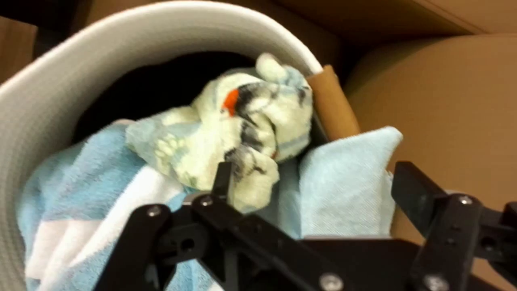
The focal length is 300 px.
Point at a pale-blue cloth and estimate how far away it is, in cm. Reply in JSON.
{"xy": [345, 186], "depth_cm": 26.2}
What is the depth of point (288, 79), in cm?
26.6
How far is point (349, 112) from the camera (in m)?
0.260
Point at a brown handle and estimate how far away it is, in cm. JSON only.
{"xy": [333, 105], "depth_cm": 25.8}
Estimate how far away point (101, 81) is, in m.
0.351
